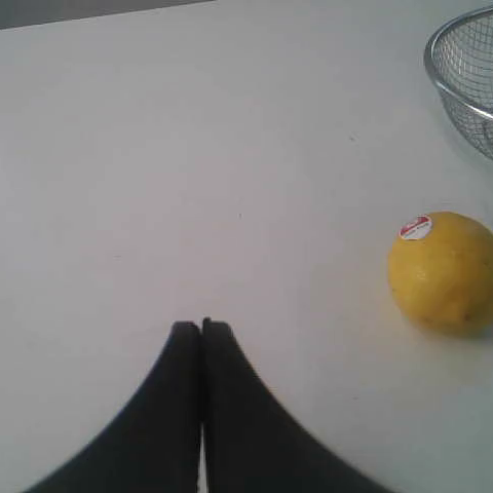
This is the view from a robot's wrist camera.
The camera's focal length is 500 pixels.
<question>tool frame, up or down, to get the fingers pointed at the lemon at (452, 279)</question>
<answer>Down</answer>
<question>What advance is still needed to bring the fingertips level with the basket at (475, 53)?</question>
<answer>33.2 centimeters</answer>
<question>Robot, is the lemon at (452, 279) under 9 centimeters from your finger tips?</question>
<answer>No</answer>
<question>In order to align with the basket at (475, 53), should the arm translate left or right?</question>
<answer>Right</answer>
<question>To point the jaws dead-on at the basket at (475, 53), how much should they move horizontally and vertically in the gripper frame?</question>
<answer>Right by 22.4 centimeters and up by 5.6 centimeters</answer>
